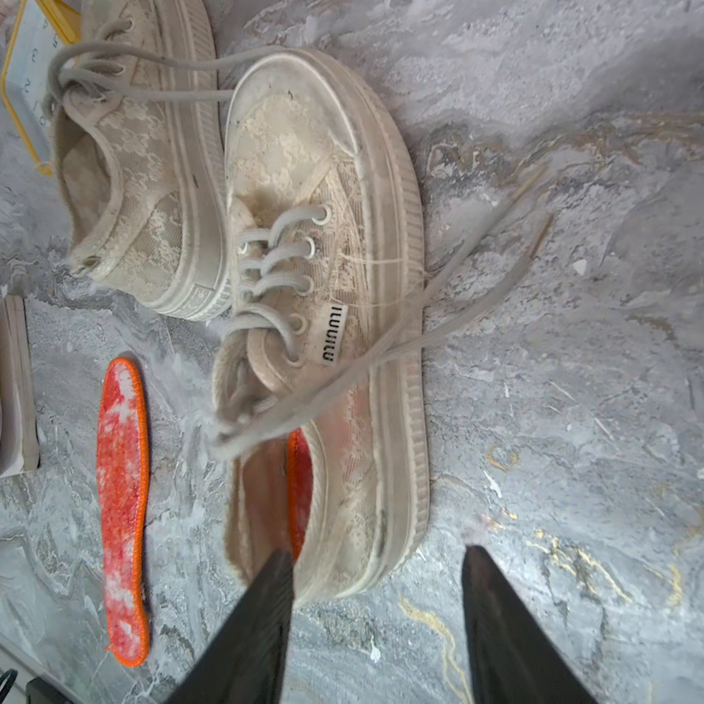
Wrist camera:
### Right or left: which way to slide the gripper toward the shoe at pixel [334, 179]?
left

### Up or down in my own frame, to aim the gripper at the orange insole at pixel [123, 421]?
down

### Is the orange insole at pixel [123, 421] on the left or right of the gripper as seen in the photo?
left

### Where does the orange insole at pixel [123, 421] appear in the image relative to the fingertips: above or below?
above

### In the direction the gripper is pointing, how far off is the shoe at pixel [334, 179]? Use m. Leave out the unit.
0.128

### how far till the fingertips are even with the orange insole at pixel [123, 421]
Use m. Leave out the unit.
0.207

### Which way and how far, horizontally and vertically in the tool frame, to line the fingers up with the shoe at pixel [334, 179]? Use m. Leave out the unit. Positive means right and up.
-0.022, 0.072

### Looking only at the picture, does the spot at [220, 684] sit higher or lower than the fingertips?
lower

